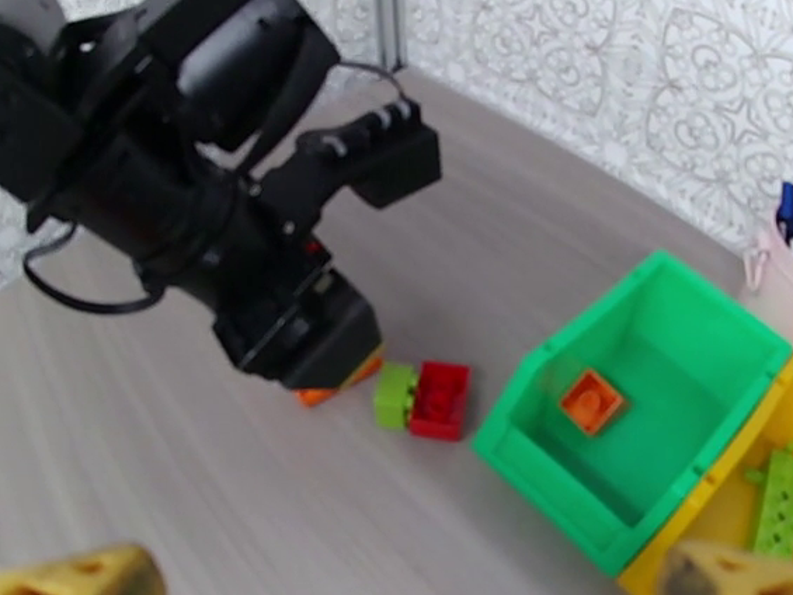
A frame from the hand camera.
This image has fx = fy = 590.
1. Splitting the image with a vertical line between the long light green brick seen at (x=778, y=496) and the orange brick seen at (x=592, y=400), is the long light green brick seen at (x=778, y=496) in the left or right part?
Right
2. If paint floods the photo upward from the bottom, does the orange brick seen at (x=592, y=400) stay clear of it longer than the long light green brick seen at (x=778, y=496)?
Yes
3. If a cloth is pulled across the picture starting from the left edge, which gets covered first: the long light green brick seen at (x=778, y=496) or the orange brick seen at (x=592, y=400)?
The orange brick
